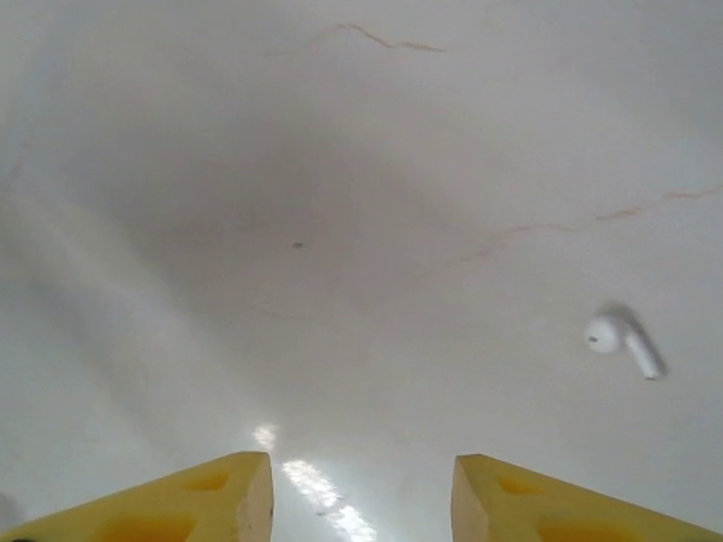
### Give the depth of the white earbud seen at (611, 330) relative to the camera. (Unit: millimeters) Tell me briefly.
241mm from the camera.

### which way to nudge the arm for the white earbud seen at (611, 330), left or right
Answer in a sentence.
I'd say right.

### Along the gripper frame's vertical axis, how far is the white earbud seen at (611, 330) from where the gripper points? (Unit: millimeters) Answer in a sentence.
Move the gripper 58mm down.

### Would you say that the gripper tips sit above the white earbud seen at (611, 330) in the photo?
No.

